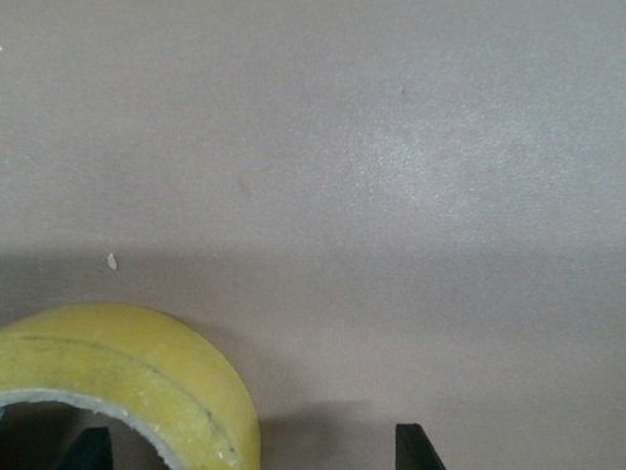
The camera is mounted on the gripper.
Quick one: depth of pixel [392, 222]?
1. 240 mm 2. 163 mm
2
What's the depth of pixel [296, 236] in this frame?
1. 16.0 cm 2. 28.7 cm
1
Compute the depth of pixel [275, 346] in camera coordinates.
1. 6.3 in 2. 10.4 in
1
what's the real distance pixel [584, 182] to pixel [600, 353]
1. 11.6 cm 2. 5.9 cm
2
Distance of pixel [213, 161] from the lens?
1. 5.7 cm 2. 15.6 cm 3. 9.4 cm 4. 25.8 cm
2
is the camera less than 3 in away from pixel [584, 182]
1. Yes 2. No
2
